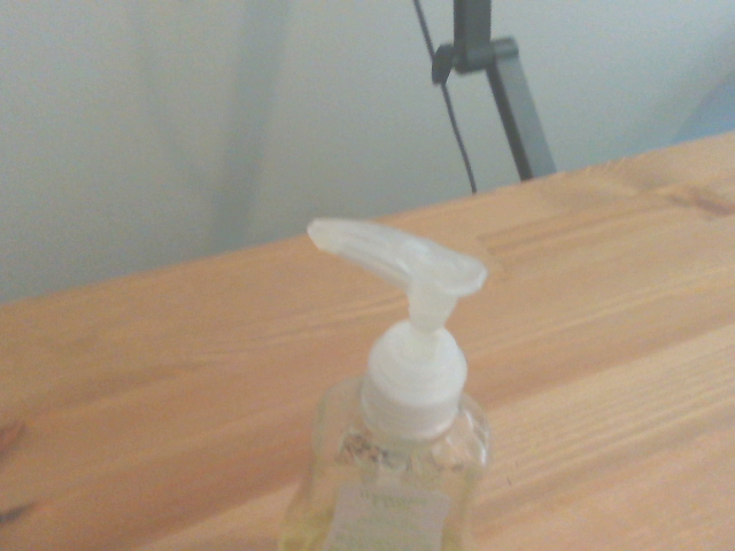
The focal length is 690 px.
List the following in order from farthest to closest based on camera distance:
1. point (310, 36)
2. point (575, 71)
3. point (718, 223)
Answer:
point (575, 71)
point (310, 36)
point (718, 223)

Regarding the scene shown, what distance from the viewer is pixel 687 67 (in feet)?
3.279

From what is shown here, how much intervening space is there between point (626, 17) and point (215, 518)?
83.4 centimetres

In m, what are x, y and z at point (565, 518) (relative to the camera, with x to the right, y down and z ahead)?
(0.092, 0.107, 0.320)

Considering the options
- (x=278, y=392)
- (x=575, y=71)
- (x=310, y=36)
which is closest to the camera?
(x=278, y=392)

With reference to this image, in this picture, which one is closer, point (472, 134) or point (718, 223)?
point (718, 223)

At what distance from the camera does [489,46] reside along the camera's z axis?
585 mm

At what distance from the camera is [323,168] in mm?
811

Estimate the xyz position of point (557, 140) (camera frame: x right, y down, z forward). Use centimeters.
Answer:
(27.4, -20.3, 98.9)

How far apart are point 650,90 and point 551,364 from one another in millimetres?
758

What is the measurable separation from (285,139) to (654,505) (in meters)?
0.553

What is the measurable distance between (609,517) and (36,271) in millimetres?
617

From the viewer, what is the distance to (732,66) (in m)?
1.039

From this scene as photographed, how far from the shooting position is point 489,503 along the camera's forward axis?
0.322 metres

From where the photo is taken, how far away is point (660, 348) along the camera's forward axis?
39.8 cm

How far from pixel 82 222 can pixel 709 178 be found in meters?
0.576

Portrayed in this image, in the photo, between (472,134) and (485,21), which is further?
(472,134)

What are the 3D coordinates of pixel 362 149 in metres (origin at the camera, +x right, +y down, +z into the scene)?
(-0.002, -0.159, 0.819)

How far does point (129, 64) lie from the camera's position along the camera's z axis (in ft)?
2.069

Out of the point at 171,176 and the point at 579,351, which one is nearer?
the point at 579,351

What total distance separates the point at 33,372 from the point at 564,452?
267mm

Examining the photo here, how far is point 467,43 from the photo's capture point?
1.900ft

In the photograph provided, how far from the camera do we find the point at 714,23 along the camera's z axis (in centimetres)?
96.3
